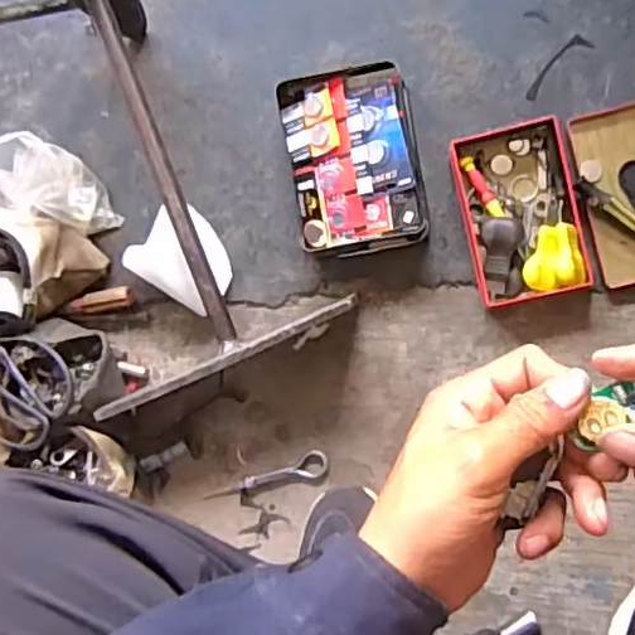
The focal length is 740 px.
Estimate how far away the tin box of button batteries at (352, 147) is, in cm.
70.1
